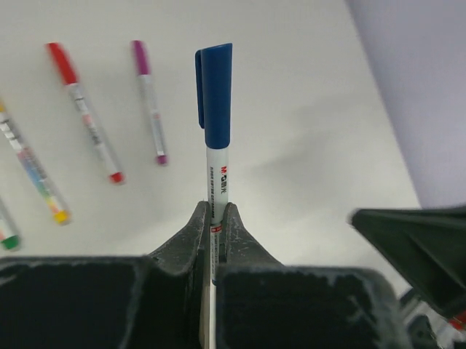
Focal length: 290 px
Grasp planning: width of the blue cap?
I'd say 14 millimetres.

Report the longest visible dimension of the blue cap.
Approximately 40 millimetres.

